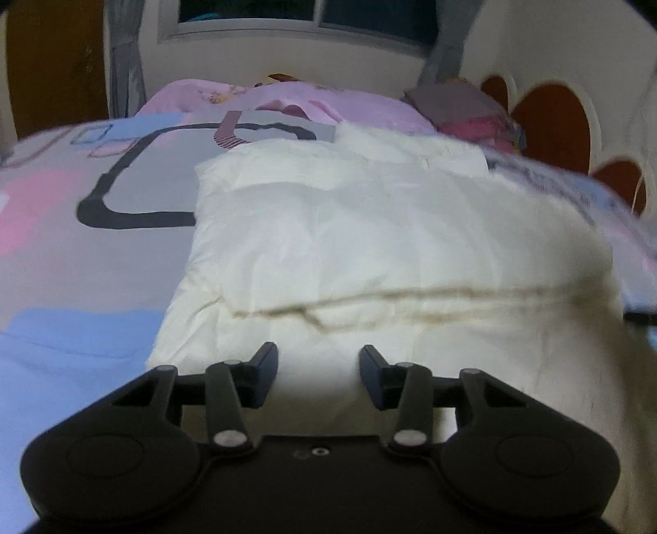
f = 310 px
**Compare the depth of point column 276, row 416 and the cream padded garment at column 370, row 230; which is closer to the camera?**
point column 276, row 416

